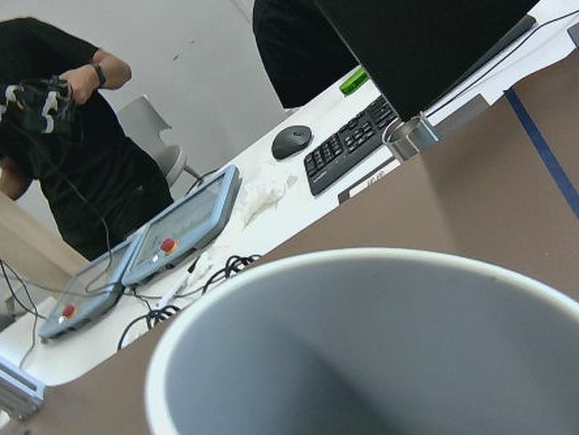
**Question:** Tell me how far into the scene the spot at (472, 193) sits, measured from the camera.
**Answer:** I'd estimate 55.3 centimetres.

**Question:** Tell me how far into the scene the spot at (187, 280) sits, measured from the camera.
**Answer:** I'd estimate 112.8 centimetres.

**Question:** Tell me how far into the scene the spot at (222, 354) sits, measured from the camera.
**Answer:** I'd estimate 12.6 centimetres.

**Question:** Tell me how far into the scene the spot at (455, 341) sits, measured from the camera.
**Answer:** I'd estimate 13.7 centimetres.

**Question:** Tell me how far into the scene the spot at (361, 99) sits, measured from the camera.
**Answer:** I'd estimate 116.5 centimetres.

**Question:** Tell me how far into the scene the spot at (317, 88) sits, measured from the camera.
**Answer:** I'd estimate 158.6 centimetres.

